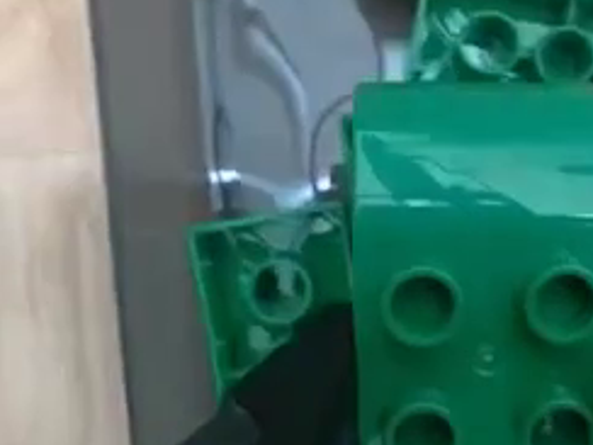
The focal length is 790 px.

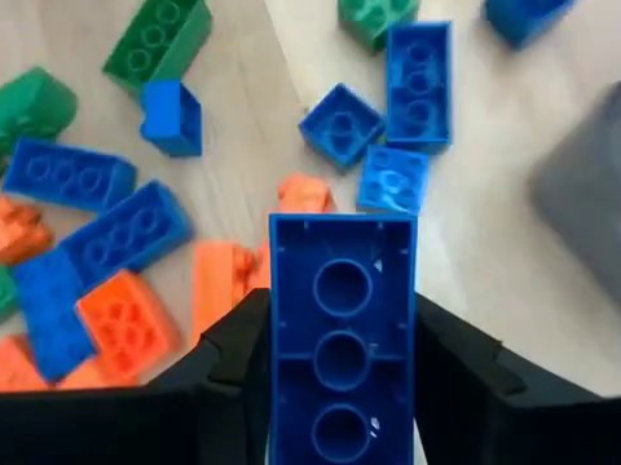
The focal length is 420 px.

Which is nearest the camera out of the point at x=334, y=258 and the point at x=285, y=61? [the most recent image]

The closer one is the point at x=334, y=258.

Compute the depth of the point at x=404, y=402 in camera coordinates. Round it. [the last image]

9 cm, roughly.

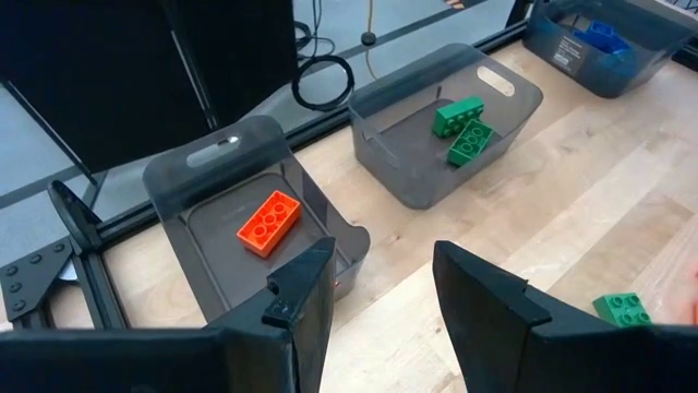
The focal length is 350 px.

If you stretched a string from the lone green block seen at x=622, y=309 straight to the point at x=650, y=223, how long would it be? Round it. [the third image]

Somewhere around 14 cm.

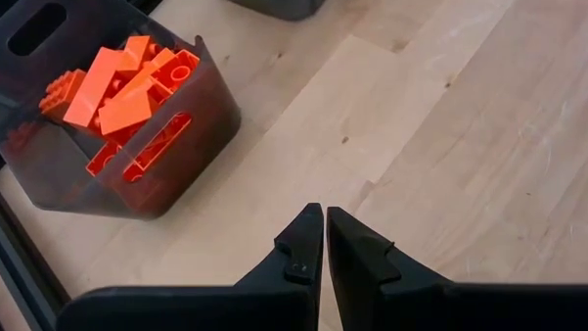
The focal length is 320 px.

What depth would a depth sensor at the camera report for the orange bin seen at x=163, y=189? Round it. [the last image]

About 23 cm from the camera.

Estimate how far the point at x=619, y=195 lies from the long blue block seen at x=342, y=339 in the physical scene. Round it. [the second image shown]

That's roughly 21 cm.

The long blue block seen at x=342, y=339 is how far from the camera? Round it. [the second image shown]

It's roughly 8 cm from the lens.

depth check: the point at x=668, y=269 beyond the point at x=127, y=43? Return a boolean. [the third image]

False

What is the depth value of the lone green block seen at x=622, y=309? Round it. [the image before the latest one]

The depth is 32 cm.

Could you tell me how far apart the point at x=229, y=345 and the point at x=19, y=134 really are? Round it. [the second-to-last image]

224 cm or so.

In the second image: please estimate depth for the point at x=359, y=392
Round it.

Its depth is about 8 cm.

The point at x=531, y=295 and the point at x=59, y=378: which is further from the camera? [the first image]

The farther one is the point at x=59, y=378.

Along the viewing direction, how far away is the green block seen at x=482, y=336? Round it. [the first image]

Roughly 9 cm from the viewpoint.

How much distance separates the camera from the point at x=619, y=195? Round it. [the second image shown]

The point at x=619, y=195 sits about 21 cm away.

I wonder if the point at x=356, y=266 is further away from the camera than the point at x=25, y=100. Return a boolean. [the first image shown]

False

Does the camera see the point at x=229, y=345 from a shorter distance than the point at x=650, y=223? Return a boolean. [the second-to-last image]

True

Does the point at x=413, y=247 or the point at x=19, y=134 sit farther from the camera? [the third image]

That's the point at x=19, y=134.

